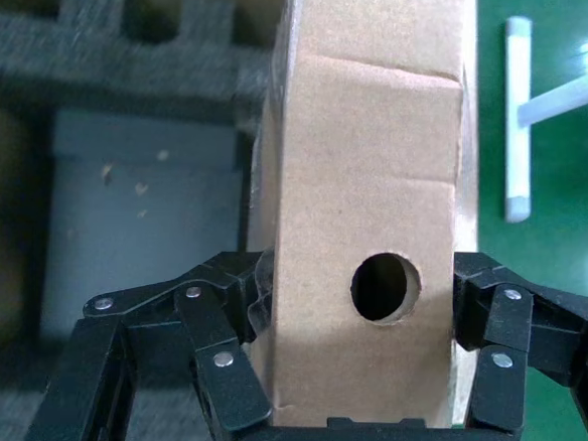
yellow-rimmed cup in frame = No
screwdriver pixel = Screwdriver not found
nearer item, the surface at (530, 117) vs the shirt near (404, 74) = Shirt not found
